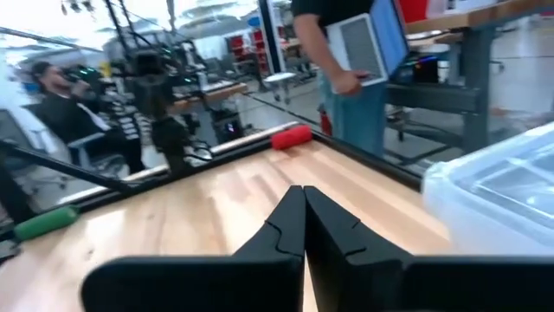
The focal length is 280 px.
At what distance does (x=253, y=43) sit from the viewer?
186.83 inches

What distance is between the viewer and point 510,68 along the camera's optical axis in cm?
311.1

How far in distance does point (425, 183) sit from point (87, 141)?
2.43 metres

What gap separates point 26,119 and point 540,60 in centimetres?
553.0

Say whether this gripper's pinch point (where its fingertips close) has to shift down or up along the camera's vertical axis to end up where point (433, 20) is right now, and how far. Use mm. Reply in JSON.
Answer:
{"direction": "up", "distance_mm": 538}

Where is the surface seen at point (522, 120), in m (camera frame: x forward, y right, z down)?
(1.329, 1.173, -0.167)

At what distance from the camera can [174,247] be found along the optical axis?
0.47 meters

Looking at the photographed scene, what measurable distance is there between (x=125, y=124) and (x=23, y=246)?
1839mm

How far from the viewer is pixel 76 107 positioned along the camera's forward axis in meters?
2.13

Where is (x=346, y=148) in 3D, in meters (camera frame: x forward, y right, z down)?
(0.635, 0.158, -0.015)

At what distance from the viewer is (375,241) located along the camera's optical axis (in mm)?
65

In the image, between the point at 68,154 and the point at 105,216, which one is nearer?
the point at 105,216

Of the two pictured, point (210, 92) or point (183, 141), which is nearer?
point (183, 141)

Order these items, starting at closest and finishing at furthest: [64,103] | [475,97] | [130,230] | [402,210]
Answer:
[402,210] → [130,230] → [475,97] → [64,103]

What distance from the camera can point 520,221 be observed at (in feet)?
0.47

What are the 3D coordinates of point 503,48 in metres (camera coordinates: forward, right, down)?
(3.417, 2.783, -1.301)

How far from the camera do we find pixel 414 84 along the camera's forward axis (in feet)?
4.67

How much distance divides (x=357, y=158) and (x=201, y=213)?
0.34m

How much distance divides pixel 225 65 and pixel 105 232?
4485mm

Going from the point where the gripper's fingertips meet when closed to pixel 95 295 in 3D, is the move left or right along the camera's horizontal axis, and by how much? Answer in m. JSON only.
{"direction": "left", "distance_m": 0.034}

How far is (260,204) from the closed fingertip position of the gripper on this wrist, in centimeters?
42.3

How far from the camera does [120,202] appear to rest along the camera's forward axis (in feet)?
2.26

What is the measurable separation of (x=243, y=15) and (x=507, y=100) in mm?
3821

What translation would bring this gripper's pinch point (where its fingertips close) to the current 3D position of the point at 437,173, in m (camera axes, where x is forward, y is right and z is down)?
(0.092, 0.105, -0.005)

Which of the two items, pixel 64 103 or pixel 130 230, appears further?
pixel 64 103

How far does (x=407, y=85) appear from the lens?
57.78 inches

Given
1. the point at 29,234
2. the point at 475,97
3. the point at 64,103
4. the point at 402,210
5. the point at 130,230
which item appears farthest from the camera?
the point at 64,103
